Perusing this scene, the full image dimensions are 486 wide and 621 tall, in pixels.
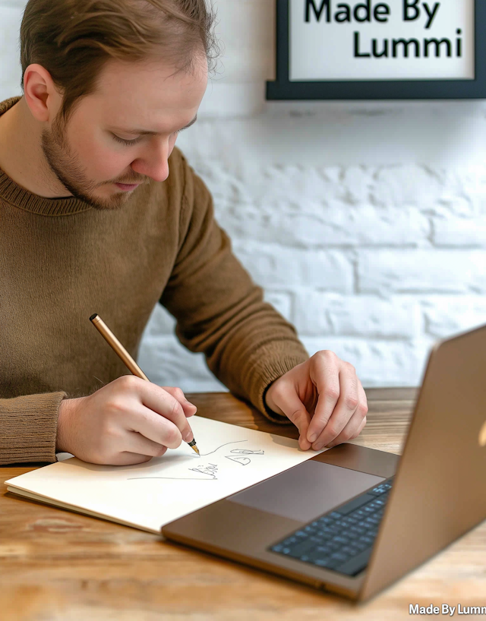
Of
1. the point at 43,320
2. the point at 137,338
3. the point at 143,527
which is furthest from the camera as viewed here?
the point at 137,338

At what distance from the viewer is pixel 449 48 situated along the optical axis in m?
1.24

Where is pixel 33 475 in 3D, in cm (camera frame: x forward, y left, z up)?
(71, 23, -18)

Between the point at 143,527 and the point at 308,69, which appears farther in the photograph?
the point at 308,69

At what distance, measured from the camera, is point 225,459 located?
755 mm

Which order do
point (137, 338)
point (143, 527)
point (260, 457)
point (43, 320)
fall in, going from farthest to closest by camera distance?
point (137, 338) > point (43, 320) > point (260, 457) > point (143, 527)

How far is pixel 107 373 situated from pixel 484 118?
91cm

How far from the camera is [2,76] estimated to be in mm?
1267

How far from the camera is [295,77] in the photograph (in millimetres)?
1244

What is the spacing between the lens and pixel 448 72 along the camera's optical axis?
4.09ft

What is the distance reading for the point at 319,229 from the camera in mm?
1357

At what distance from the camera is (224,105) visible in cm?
131

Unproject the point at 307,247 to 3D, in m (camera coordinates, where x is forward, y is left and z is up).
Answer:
(1.36, -0.13, 0.13)

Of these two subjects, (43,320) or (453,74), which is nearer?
(43,320)

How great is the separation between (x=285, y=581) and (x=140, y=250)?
73cm

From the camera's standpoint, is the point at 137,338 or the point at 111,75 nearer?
the point at 111,75

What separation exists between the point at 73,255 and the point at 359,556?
0.71 meters

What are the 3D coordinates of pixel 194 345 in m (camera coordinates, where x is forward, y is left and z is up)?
(1.21, 0.09, -0.07)

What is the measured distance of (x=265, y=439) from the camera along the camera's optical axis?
834 mm

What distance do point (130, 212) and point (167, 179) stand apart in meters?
0.10

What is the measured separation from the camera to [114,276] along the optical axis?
110cm

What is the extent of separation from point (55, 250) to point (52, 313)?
0.10 meters

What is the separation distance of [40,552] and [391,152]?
41.7 inches
